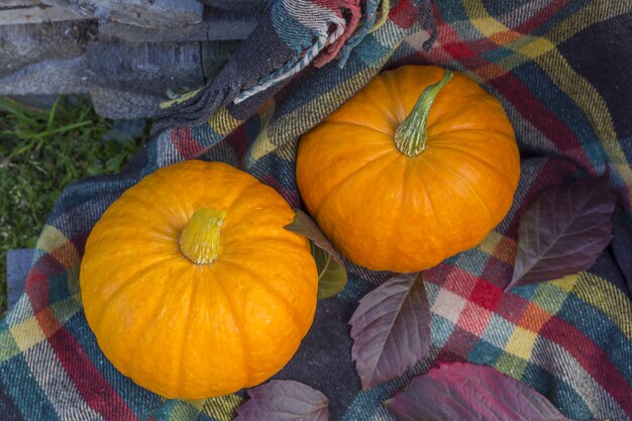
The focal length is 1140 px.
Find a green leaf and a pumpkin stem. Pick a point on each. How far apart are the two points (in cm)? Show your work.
Green leaf: at (321, 255), depth: about 100.8 cm
Pumpkin stem: at (418, 120), depth: about 92.0 cm
Offset across the image: about 13.7 cm
Depth offset = 100.8 - 92.0 = 8.8 cm
Straight-line distance = sqrt(offset across the image^2 + depth offset^2) = sqrt(13.7^2 + 8.8^2) = 16.3 cm
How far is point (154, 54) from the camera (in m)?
1.06
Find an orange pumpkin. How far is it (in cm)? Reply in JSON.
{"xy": [199, 282], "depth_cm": 90.9}
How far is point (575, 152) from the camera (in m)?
1.06
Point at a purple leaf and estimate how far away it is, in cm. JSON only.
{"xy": [391, 329], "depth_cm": 101.4}
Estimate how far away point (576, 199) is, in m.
1.04
